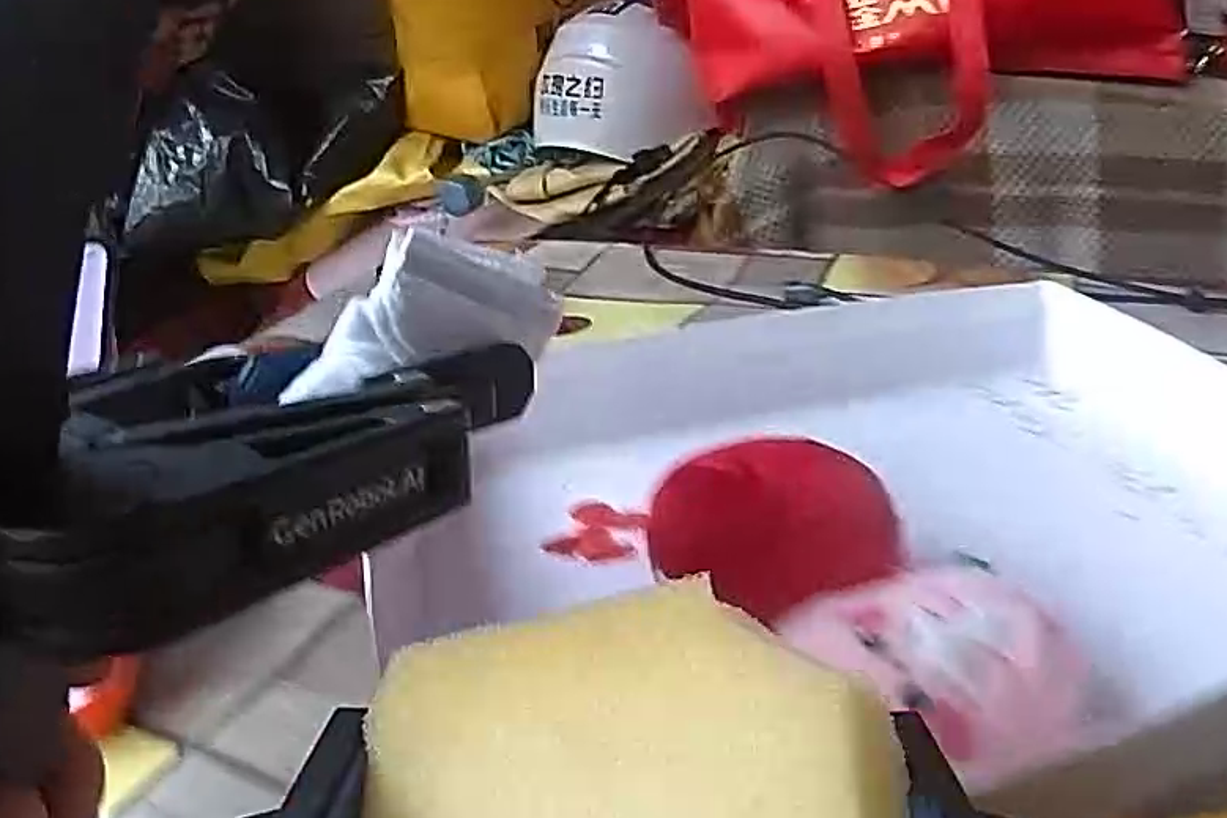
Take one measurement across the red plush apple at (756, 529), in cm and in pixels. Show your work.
True span ≈ 6.3 cm
Opposite edges: (655, 571), (878, 479)
Apparent span = √((878 − 655)² + (571 − 479)²) = 241 px
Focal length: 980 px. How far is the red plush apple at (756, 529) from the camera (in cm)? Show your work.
Depth = focal length × true span ÷ apparent span = 980 × 6.3 ÷ 241 = 25.6 cm
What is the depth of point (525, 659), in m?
0.105
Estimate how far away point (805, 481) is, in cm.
24.7
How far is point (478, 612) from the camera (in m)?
0.288
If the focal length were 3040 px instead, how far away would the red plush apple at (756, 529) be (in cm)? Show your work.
Depth = focal length × true span ÷ apparent span = 3040 × 6.3 ÷ 241 = 79.5 cm
